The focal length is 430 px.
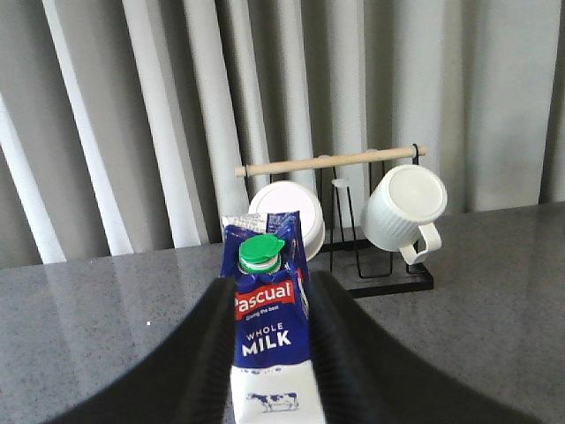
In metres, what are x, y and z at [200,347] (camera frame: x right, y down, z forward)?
(-0.014, 0.027, 0.076)

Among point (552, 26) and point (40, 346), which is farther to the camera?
point (552, 26)

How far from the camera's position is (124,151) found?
0.678 m

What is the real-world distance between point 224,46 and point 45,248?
445 mm

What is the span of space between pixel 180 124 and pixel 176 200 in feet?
0.407

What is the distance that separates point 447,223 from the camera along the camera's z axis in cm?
73.3

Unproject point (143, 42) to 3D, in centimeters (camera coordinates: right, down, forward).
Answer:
(-19.6, -21.0, 61.1)

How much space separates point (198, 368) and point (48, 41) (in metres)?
0.709

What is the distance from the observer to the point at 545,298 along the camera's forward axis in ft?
1.735

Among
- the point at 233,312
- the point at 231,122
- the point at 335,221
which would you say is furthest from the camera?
the point at 335,221

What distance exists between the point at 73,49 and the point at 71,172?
7.90 inches

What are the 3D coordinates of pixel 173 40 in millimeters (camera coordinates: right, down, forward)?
(-160, -222, 635)

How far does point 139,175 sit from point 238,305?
1.534ft

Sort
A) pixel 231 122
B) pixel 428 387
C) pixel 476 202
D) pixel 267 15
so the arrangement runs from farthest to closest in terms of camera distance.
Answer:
1. pixel 476 202
2. pixel 231 122
3. pixel 267 15
4. pixel 428 387

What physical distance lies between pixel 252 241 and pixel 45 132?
1.652 feet

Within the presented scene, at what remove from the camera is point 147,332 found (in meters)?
0.535

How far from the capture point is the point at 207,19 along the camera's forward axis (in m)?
0.583

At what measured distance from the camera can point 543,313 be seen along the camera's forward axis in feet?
1.649

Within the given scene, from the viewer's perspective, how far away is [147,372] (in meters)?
0.069

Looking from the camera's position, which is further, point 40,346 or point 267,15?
point 267,15

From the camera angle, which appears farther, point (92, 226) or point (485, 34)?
point (92, 226)

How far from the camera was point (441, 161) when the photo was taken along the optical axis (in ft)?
2.395

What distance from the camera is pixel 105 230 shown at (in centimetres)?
72.6
